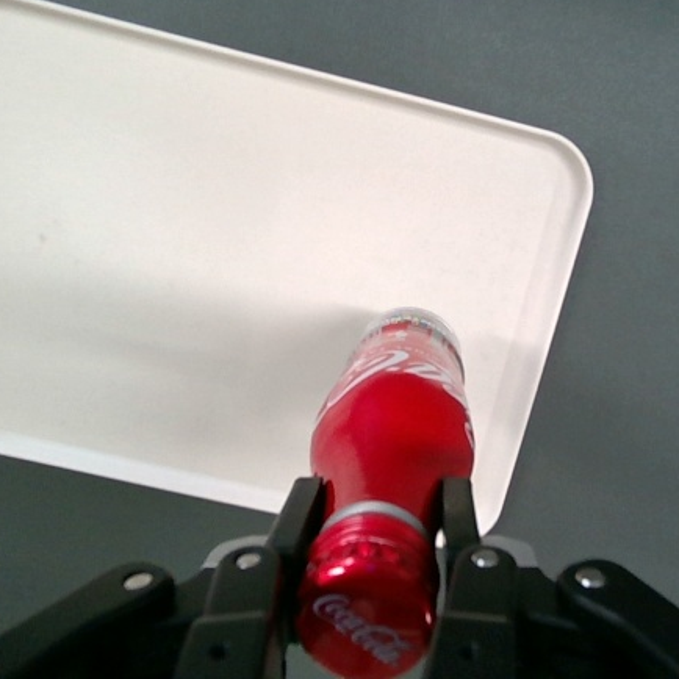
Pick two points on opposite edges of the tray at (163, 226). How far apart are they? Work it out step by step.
Actual size ≈ 26.6 cm
Edge pixels: (160, 487), (270, 61)
Size in the image = sqrt((270 - 160)^2 + (487 - 61)^2) = 440 px
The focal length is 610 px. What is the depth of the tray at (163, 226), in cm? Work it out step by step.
Distance from the camera = focal length * actual size / size in the image = 610 * 26.6 / 440 = 36.9 cm
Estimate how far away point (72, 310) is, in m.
0.356
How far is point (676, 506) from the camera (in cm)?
39.4
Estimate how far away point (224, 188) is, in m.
0.346
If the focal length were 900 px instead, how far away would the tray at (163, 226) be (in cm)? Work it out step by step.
Distance from the camera = focal length * actual size / size in the image = 900 * 26.6 / 440 = 54.4 cm
